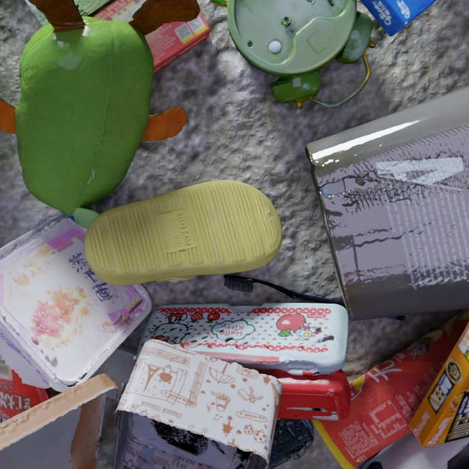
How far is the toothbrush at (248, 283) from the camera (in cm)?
61.1
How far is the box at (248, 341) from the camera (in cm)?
58.3
